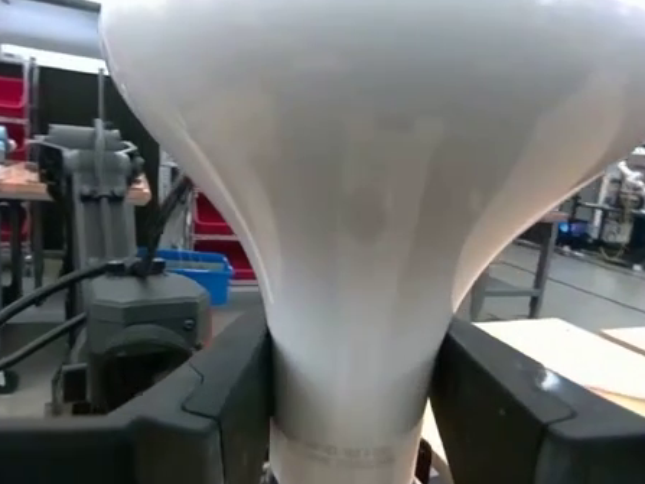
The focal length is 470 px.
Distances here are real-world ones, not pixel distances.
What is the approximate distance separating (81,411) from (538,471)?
0.285 meters

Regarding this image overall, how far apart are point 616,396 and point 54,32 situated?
427.9 cm

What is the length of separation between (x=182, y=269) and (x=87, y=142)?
2.212 m

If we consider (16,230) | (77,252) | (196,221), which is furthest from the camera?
(196,221)

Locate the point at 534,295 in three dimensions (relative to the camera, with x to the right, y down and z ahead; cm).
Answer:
(146.4, 37.0, 326.6)

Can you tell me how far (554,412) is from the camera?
0.061m

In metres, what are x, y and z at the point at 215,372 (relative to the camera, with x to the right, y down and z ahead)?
(-0.016, 0.020, 0.070)

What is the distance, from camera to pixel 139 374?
221 millimetres

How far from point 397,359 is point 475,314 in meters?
3.254

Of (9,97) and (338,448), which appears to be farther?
(9,97)

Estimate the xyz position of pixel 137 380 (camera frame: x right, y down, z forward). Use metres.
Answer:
(-0.090, 0.067, 0.222)

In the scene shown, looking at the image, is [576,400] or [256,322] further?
[256,322]

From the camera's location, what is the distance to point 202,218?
3027mm

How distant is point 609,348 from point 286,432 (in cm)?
123.7

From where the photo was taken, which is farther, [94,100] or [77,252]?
[94,100]

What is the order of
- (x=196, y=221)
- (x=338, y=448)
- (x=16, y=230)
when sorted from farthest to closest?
(x=196, y=221), (x=16, y=230), (x=338, y=448)

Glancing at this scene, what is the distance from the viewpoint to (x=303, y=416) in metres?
0.087

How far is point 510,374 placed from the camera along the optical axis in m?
0.072

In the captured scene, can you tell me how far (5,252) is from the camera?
2.187m

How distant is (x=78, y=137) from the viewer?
42.0cm

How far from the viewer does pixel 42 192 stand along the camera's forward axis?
6.206 feet

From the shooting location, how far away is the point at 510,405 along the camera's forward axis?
67 mm

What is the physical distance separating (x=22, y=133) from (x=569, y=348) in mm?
3308
